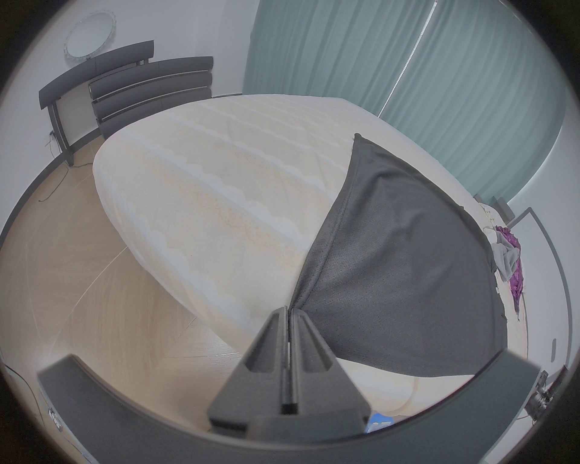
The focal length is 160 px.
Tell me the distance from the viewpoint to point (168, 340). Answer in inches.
13.3 inches or so.
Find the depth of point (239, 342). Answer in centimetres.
Point (239, 342) sits about 10.4 centimetres away.
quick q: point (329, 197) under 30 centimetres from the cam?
Yes
